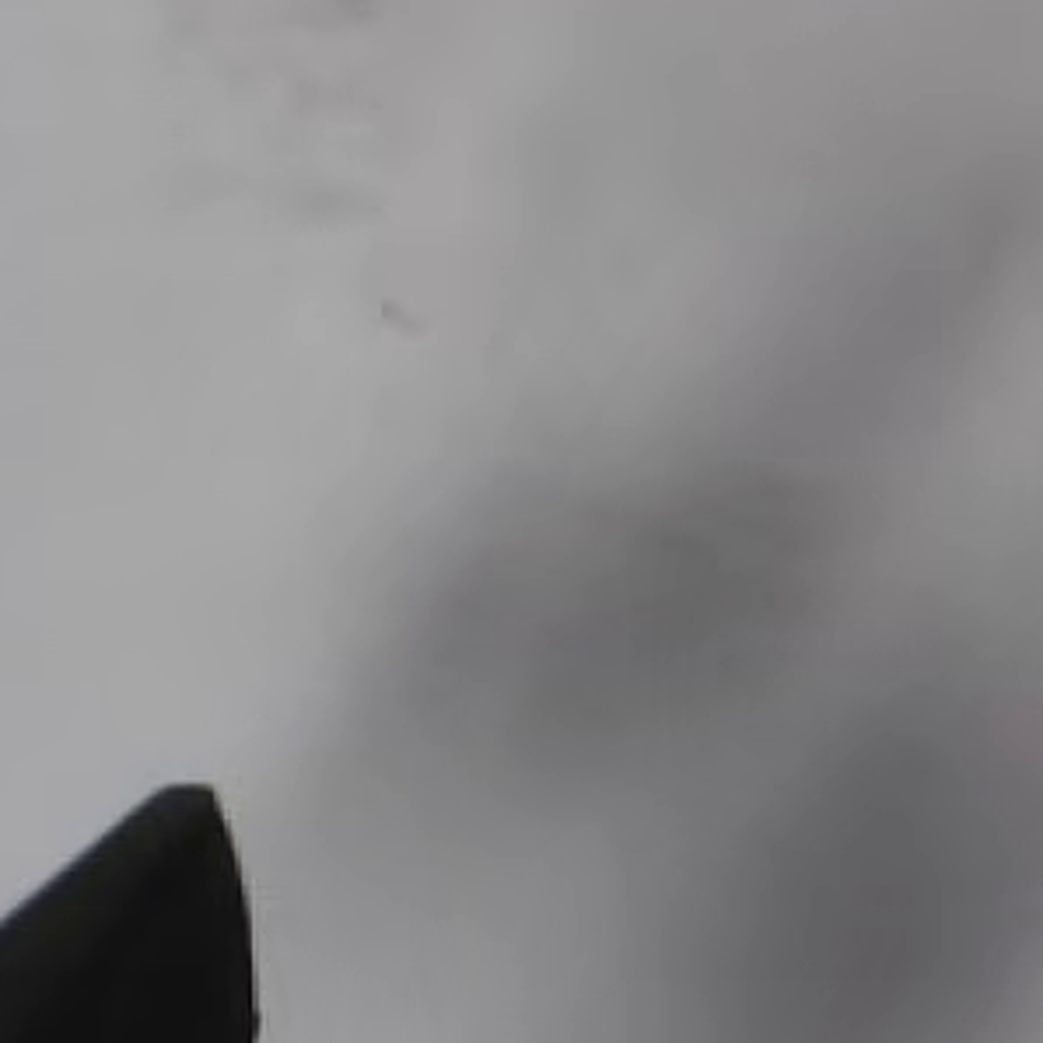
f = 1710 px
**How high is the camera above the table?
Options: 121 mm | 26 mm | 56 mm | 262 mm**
262 mm

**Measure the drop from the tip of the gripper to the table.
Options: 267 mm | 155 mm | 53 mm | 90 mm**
155 mm

